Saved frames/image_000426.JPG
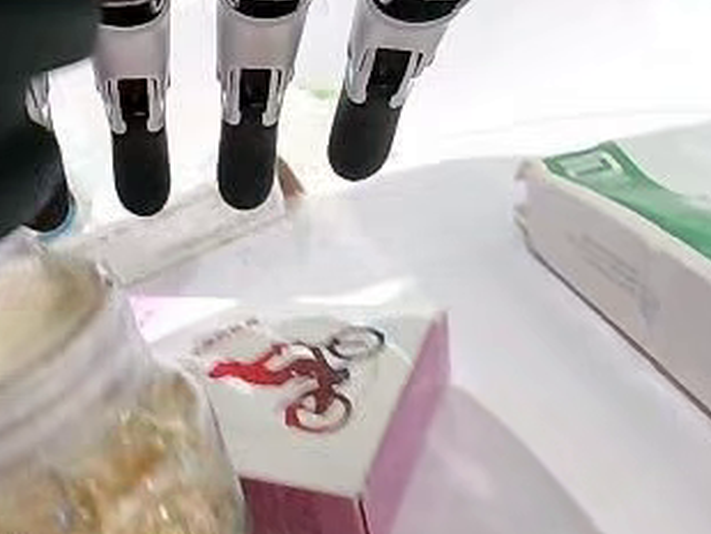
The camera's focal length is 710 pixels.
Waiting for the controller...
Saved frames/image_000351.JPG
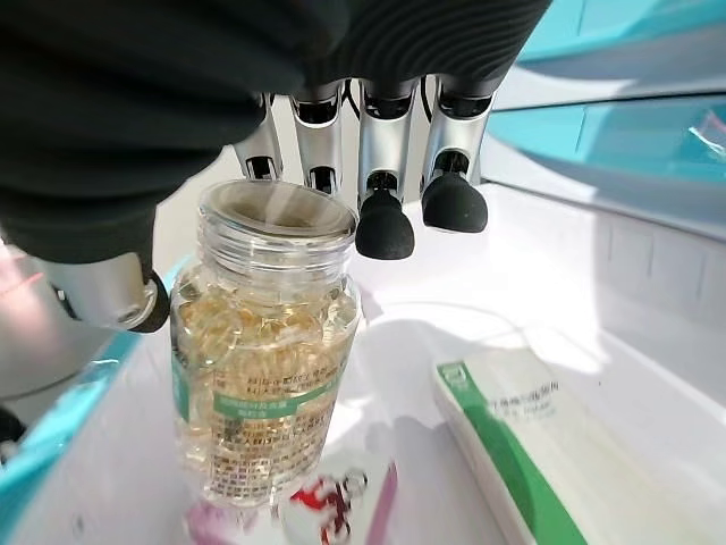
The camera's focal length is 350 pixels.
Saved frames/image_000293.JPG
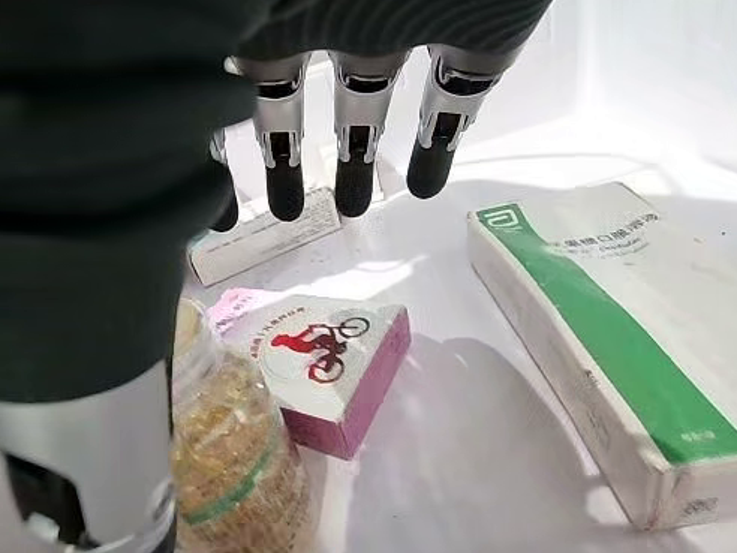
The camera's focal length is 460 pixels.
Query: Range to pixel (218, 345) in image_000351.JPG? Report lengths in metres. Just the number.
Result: 0.083
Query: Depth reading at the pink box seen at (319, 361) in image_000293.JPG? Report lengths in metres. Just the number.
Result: 0.196
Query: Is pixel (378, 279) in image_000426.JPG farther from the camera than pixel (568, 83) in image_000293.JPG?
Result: no
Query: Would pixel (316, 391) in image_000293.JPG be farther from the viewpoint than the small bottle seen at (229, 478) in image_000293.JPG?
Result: yes
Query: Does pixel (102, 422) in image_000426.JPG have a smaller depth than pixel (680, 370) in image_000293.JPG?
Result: yes
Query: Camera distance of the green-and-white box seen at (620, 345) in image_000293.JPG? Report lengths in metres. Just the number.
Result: 0.169
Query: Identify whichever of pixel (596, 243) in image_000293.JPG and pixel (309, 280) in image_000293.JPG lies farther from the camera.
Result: pixel (309, 280) in image_000293.JPG
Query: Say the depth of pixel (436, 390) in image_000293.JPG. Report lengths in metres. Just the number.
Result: 0.203
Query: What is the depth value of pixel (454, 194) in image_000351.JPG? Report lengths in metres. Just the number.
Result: 0.098
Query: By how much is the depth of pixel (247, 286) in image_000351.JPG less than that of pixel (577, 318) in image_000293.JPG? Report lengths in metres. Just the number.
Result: 0.098
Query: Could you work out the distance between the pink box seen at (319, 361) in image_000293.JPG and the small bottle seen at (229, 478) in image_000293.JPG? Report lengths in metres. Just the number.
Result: 0.072
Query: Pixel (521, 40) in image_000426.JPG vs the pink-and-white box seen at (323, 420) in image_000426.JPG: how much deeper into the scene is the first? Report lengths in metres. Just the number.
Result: 0.279
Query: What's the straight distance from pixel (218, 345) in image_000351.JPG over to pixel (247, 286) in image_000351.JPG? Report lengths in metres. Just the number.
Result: 0.015
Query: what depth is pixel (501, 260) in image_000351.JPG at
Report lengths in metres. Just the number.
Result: 0.465
